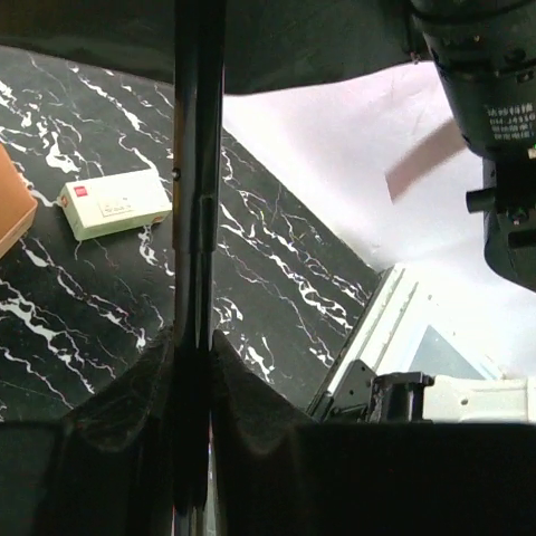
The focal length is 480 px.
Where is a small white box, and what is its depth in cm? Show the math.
Location: (114, 203)
Edges: (65, 214), (164, 190)
Size in the image = √((164 - 65)² + (214 - 190)²) = 102 px
True size ≈ 11.6 cm
Distance from the camera = focal length · true size / size in the image = 480 · 11.6 / 102 = 54.6 cm
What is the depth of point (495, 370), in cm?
74.1
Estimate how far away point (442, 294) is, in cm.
72.1
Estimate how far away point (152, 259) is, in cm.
56.5
